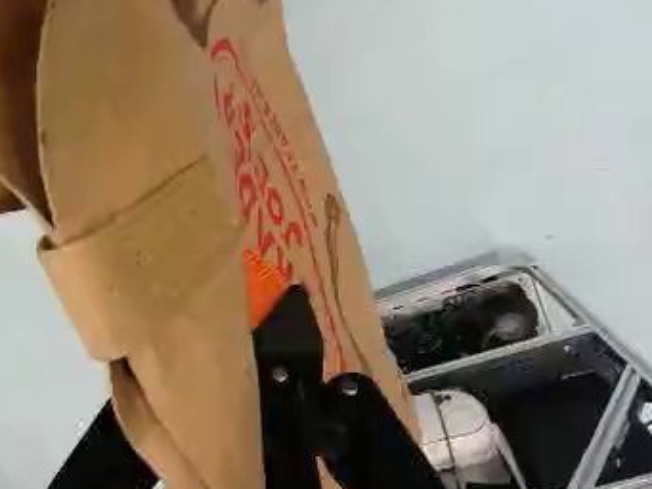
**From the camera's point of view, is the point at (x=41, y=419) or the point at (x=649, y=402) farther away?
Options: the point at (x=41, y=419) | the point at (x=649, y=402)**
the point at (x=41, y=419)

